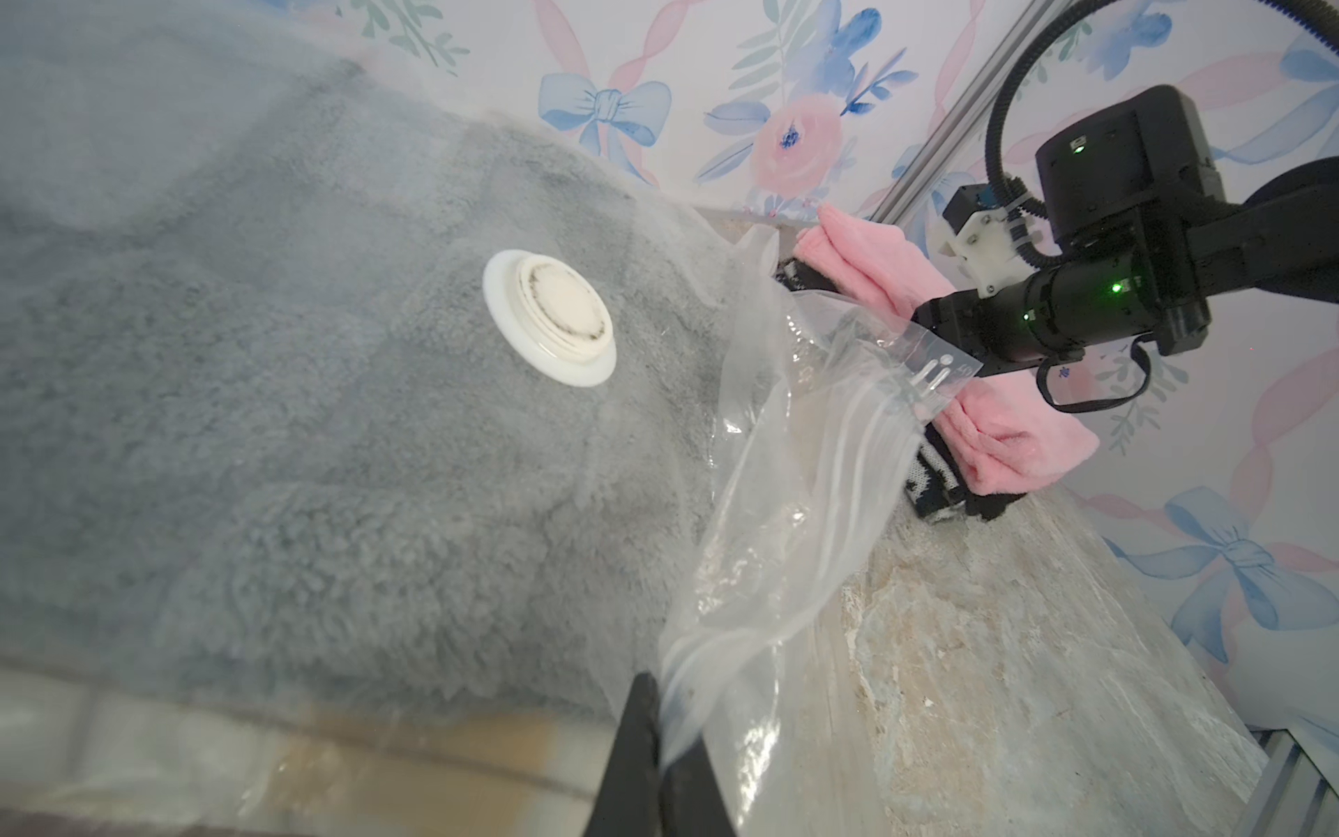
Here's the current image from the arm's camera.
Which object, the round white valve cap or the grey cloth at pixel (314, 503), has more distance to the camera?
The farther one is the round white valve cap.
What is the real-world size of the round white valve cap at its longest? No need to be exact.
It's about 6 cm long.
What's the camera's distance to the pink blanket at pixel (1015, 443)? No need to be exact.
41 cm.
